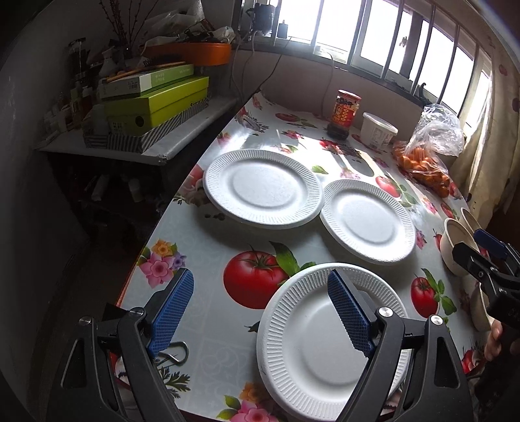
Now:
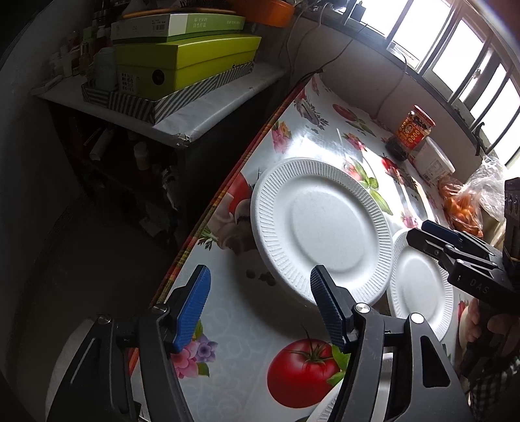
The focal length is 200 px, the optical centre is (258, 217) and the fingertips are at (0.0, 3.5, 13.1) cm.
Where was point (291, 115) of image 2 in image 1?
[234, 127]
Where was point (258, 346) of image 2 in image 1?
[214, 256]
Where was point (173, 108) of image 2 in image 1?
[153, 141]
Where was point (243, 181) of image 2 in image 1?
[199, 168]
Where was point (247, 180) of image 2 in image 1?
[202, 167]
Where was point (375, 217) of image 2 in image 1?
[303, 174]
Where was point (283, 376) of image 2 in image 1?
[236, 278]
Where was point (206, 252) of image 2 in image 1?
[178, 206]
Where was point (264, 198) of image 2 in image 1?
[211, 173]
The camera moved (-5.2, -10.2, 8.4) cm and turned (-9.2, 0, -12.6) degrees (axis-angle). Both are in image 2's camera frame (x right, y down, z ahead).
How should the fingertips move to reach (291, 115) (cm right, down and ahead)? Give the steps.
Match in image 1: (234, 127)
Lens distortion: too large to triangulate
Depth by eye: about 26.9 cm
Right of the camera: about 4.9 cm
Down from the camera: about -15.3 cm
Offset = (right, down, depth) - fingertips = (4.9, -15.3, 26.9) - (0.0, 3.5, 13.1) = (4.9, -18.8, 13.8) cm
If I closed now, would that point be between the fingertips? no
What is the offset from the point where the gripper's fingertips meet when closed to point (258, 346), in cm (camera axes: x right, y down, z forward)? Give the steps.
Match in image 1: (214, 256)
Lens distortion: too large to triangulate
Depth by eye: about 13.1 cm
Right of the camera: about 0.0 cm
Down from the camera: about 9.9 cm
Offset = (right, down, depth) - fingertips = (0.0, 9.9, 13.1) - (0.0, 3.5, 13.1) = (0.0, 6.4, 0.0) cm
If I closed now, would that point be between the fingertips? no
